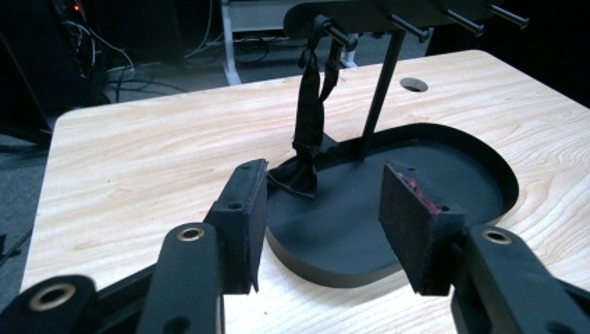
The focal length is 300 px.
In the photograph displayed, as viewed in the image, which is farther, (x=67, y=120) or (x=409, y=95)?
(x=409, y=95)

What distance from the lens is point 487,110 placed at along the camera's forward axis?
48.7cm

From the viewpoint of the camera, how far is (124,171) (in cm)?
34.7

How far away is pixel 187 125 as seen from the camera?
1.352ft

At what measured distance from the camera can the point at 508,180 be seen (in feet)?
1.144

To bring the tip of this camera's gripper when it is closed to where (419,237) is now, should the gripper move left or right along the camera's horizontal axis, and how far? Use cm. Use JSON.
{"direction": "right", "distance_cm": 2.3}

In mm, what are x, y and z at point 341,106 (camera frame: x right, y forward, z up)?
(72, 468, 94)

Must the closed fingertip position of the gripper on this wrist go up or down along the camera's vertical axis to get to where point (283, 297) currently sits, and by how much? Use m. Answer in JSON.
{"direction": "down", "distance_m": 0.105}

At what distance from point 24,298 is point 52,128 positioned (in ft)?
5.170

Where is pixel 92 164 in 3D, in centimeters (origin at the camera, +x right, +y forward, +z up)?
(-23.8, 35.2, 0.3)

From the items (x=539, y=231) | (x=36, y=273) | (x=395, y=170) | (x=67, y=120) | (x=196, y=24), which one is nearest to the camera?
(x=395, y=170)

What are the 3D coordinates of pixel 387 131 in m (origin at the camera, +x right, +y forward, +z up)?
(0.117, 0.384, 0.046)

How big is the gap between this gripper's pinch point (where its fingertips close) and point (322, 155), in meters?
0.248

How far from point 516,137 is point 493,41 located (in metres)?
1.079

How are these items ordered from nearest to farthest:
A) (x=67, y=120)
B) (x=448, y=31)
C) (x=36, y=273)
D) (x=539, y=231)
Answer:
1. (x=36, y=273)
2. (x=539, y=231)
3. (x=67, y=120)
4. (x=448, y=31)

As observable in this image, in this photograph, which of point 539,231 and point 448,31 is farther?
point 448,31

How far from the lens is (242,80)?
1665 millimetres

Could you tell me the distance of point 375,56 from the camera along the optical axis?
1.995 meters

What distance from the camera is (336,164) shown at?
1.225 ft

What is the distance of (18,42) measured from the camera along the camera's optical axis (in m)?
1.095

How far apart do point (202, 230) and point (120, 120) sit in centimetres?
41.2

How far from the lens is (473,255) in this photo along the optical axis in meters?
0.065

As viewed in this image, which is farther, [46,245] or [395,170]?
[46,245]

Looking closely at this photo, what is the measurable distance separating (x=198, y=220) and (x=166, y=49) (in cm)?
139.5

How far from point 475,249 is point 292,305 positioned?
0.728ft

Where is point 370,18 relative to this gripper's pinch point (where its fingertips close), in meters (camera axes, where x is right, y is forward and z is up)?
(0.047, 0.114, 0.120)

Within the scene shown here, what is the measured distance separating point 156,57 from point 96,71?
0.285 metres
